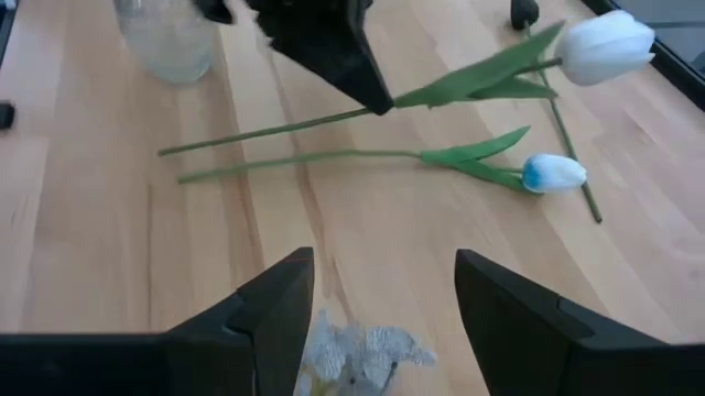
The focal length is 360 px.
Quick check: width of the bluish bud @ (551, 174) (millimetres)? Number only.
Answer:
29
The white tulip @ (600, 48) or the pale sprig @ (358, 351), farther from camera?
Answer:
white tulip
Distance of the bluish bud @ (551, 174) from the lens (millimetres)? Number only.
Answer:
287
